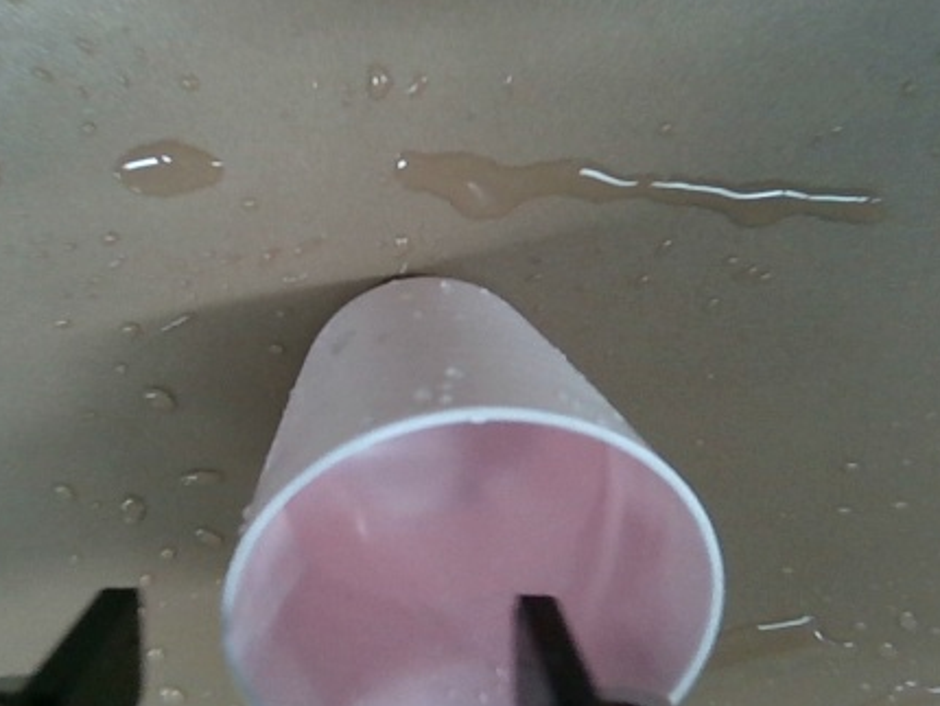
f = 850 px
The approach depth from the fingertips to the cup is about 4.6 cm.
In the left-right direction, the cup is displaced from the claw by 2.7 cm to the right.
